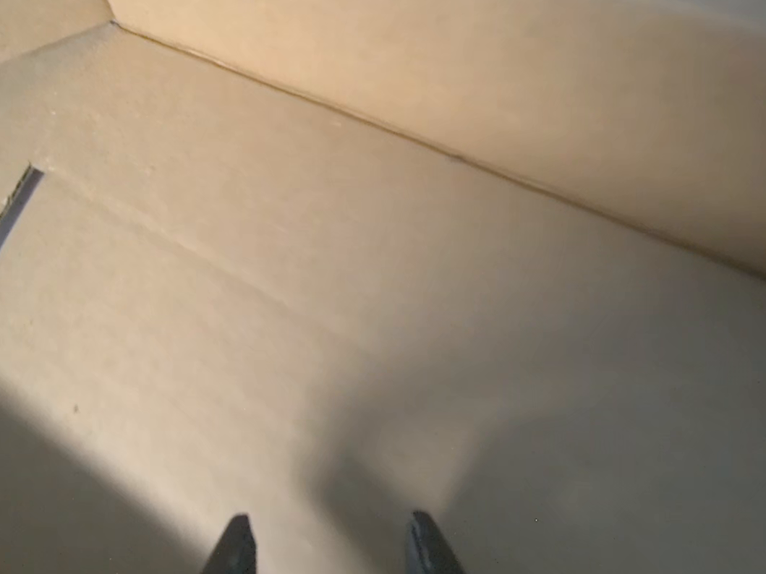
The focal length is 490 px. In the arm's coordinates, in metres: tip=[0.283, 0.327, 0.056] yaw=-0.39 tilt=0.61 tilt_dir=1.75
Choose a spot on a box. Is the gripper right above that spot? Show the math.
Box: at (516, 250)
Where the gripper would land: (345, 501)
Offset right in the picture ≈ 0.038 m
Offset up in the picture ≈ 0.053 m
Picture right, in the arm's axes = (cos(yaw), sin(yaw)) = (cos(-0.39), sin(-0.39)) = (0.925, -0.380)
Picture up, in the arm's axes = (-sin(yaw), cos(yaw)) = (0.380, 0.925)
Move = offset right * picture right + offset up * picture up = 0.038 * (0.925, -0.380) + 0.053 * (0.380, 0.925) = (0.055, 0.035) m
Goal = tip + move = (0.283, 0.327) + (0.055, 0.035) = (0.338, 0.362) m
Length of the move = sqrt(0.055^2 + 0.035^2) = 0.065 m
Lined up (within 0.02 m)? 0.065 >= 0.02, so no
